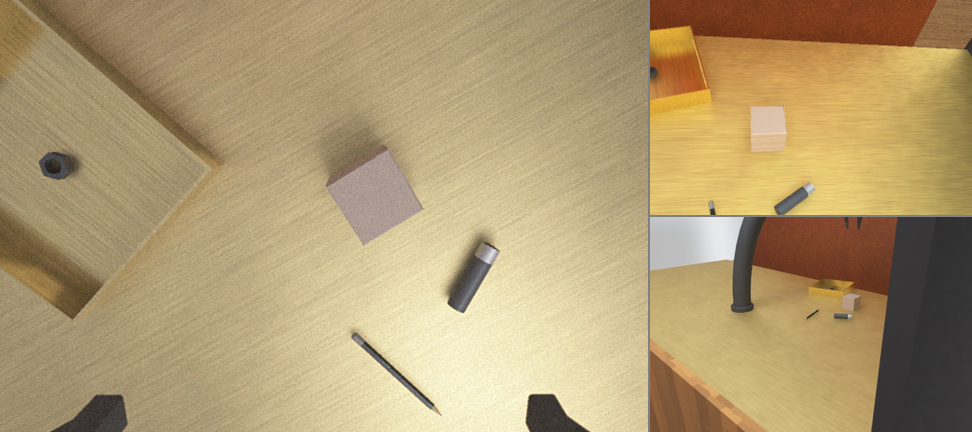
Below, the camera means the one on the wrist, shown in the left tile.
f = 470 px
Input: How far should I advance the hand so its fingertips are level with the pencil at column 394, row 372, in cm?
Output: That'd be 30 cm.
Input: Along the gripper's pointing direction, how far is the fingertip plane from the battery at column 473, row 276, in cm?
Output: Something like 29 cm.
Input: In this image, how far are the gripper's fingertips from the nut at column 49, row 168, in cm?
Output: 38 cm away.
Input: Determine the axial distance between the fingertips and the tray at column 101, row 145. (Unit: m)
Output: 0.30 m along the approach axis.
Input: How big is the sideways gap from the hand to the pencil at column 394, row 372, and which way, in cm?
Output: That's 3 cm right.
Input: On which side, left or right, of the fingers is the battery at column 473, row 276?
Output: Right, judging by the image.
